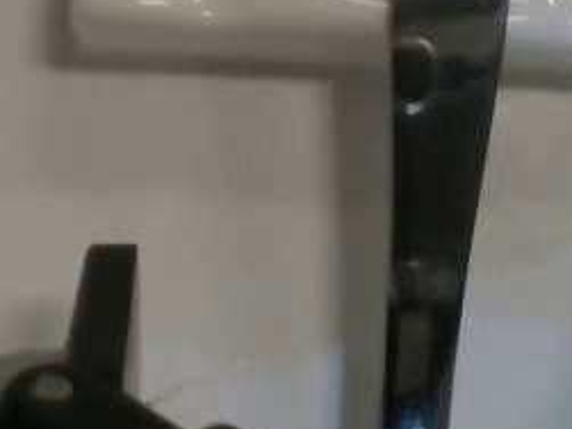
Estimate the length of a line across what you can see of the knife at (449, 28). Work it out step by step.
Real size ≈ 1.7 cm
Edge pixels: (390, 20), (505, 36)
Size in pixels = sqrt((505 - 390)^2 + (36 - 20)^2) = 116 px
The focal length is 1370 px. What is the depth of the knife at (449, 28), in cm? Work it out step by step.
Distance from the camera = focal length * real size / size in pixels = 1370 * 1.7 / 116 = 20.1 cm
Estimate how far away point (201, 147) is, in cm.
21.1
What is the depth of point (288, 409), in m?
0.205
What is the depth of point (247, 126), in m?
0.212
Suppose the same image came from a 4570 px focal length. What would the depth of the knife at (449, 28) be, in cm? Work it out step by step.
Distance from the camera = focal length * real size / size in pixels = 4570 * 1.7 / 116 = 67.0 cm
